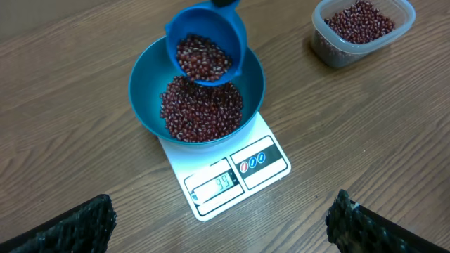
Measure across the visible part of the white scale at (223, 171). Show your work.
Real size ≈ 15.3 cm
Edge pixels: (178, 182), (273, 134)
Size in pixels = sqrt((273 - 178)^2 + (182 - 134)^2) = 106 px
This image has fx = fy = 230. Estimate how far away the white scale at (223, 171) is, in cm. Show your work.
Distance = focal length * real size / size in pixels = 230 * 15.3 / 106 = 33.2 cm
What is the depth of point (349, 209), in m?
0.09
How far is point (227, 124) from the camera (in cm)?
31.7
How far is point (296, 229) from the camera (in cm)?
31.4
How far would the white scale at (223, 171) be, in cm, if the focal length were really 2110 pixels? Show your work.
Distance = focal length * real size / size in pixels = 2110 * 15.3 / 106 = 304.6 cm
